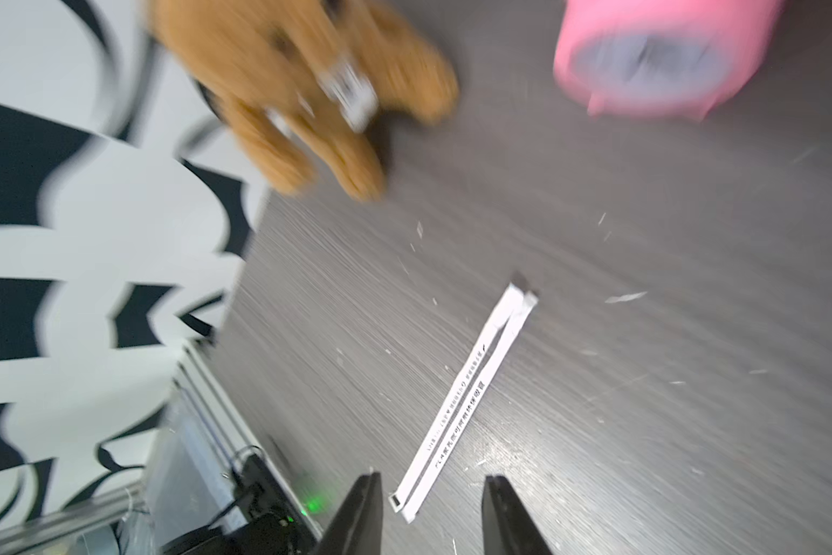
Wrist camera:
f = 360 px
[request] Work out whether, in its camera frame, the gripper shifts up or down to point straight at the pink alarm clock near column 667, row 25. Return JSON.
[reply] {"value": "up"}
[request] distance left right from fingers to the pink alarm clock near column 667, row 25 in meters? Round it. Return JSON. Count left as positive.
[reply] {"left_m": -0.11}
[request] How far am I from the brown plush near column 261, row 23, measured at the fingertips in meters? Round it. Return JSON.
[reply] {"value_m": 0.24}
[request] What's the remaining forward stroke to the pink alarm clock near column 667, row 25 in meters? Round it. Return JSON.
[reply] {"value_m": 0.14}
